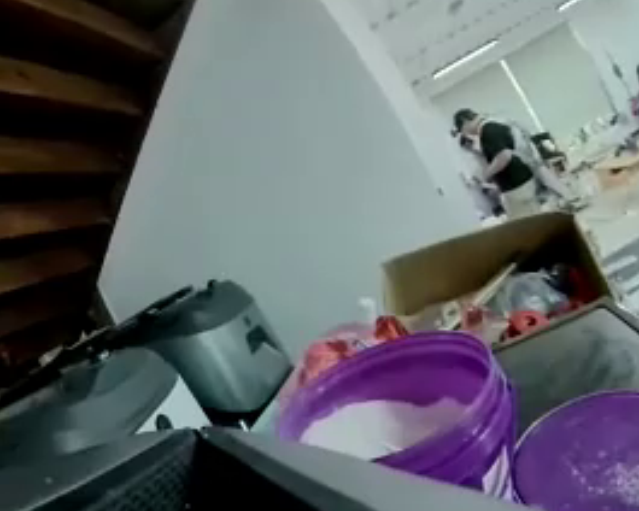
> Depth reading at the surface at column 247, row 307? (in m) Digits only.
1.32
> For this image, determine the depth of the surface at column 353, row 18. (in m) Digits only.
1.72
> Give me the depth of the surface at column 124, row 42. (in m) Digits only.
1.13
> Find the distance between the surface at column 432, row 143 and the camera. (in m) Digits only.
1.78
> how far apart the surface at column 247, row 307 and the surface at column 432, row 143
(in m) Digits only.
1.18
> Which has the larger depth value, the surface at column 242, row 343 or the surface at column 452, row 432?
surface at column 242, row 343
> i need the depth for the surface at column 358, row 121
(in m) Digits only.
1.45
